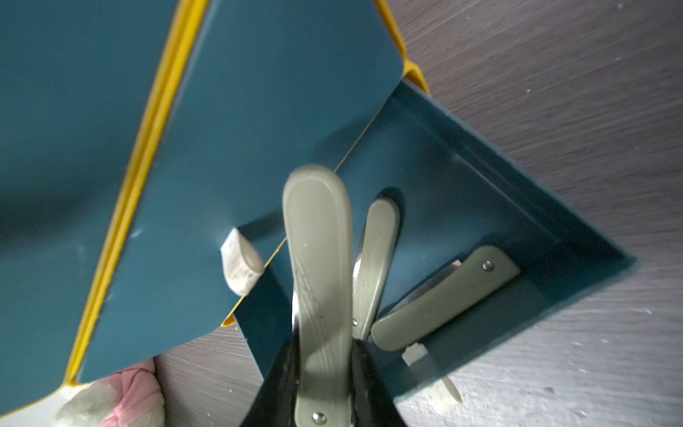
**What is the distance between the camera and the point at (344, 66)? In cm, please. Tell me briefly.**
The camera sees the point at (344, 66) at a depth of 7.5 centimeters.

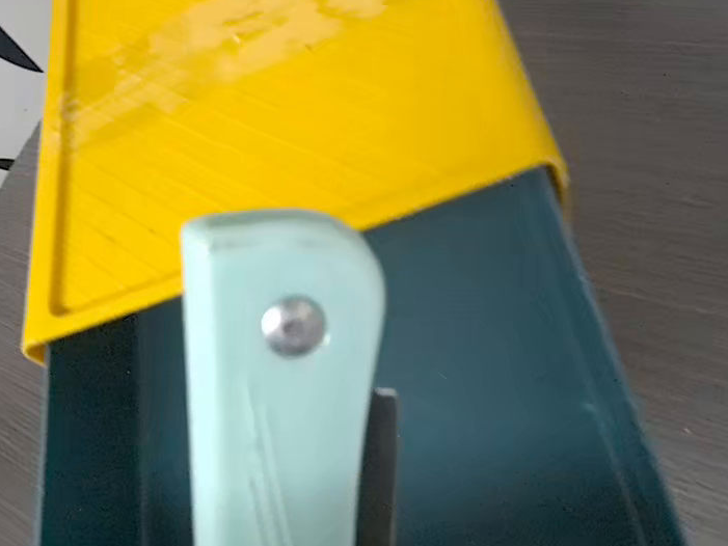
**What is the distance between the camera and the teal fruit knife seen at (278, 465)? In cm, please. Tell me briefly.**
The camera sees the teal fruit knife seen at (278, 465) at a depth of 7.9 centimeters.

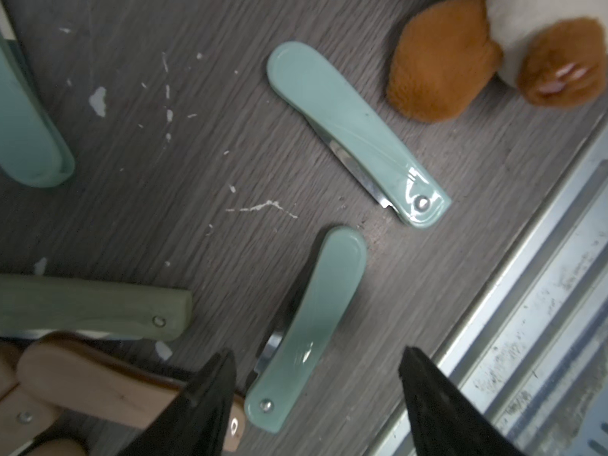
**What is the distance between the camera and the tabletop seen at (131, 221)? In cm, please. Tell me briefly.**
The camera sees the tabletop seen at (131, 221) at a depth of 11.5 centimeters.

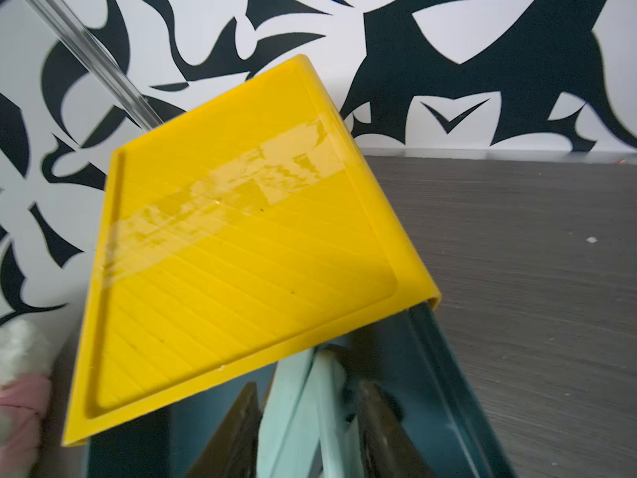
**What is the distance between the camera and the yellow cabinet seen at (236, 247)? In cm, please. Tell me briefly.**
The camera sees the yellow cabinet seen at (236, 247) at a depth of 14.7 centimeters.

